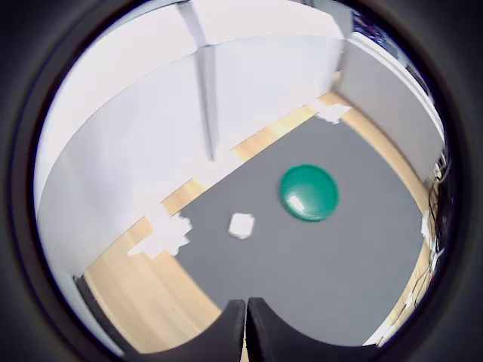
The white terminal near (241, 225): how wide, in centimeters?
2.8
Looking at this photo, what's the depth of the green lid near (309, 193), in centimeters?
28.1
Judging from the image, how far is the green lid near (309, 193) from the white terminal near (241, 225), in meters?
0.103
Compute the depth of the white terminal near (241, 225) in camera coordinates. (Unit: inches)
9.9
